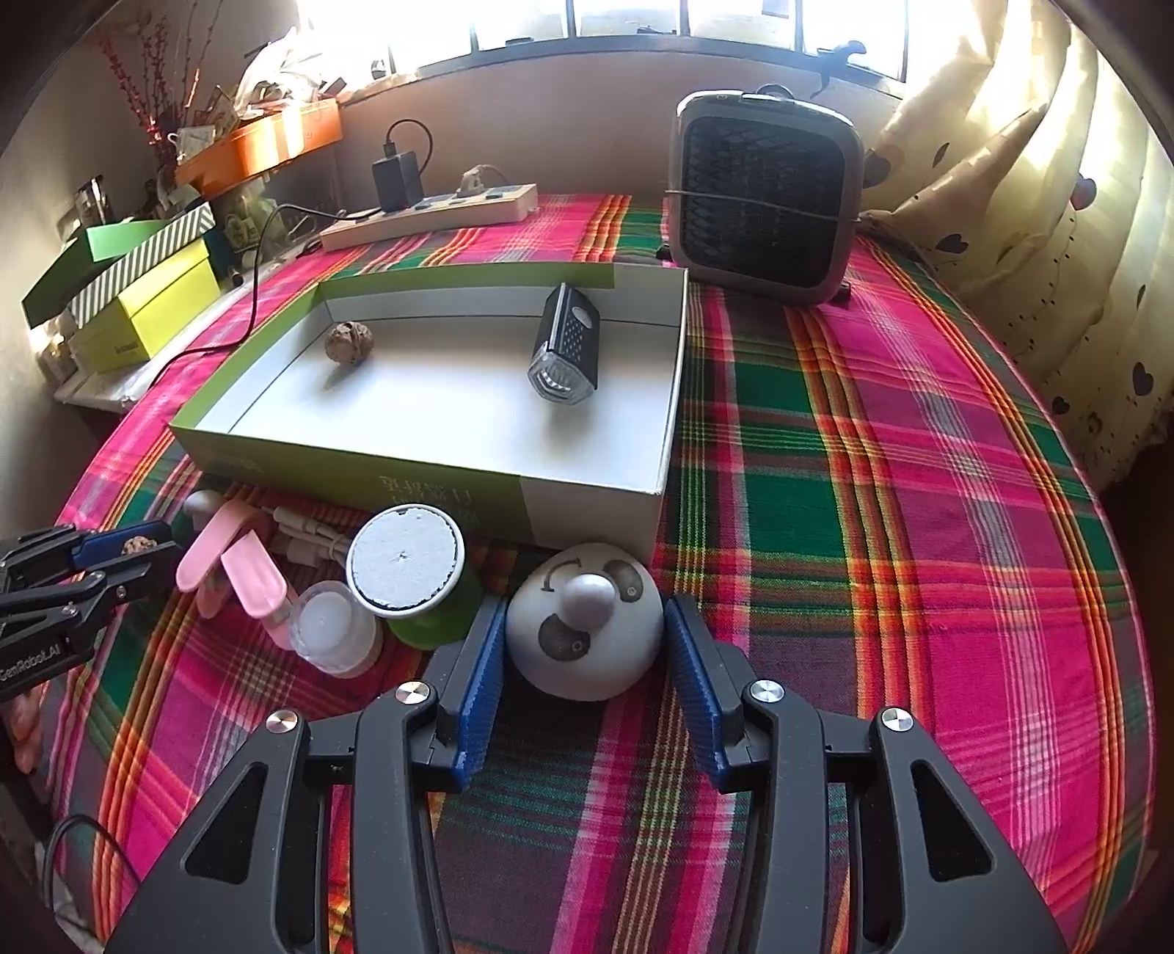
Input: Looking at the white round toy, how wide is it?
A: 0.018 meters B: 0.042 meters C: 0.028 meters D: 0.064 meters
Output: B
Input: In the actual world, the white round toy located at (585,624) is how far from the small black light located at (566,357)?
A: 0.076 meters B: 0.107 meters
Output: B
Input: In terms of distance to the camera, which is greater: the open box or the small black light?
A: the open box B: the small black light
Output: B
